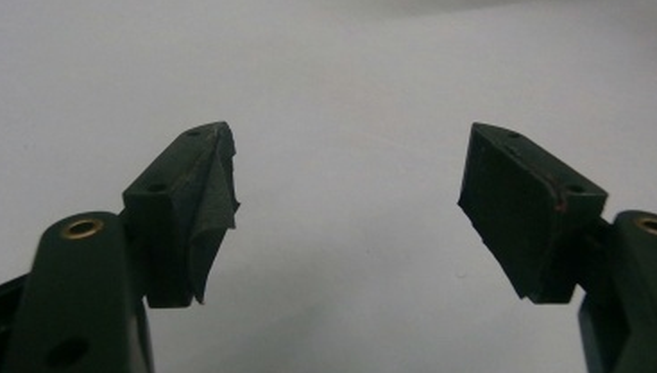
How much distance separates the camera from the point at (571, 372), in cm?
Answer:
about 13.7 cm
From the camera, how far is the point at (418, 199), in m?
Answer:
about 0.173 m
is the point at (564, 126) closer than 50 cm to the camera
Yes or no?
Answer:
yes
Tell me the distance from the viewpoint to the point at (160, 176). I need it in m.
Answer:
about 0.080 m
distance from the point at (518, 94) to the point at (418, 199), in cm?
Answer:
about 11.6 cm
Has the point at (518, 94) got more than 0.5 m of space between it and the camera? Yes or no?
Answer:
no
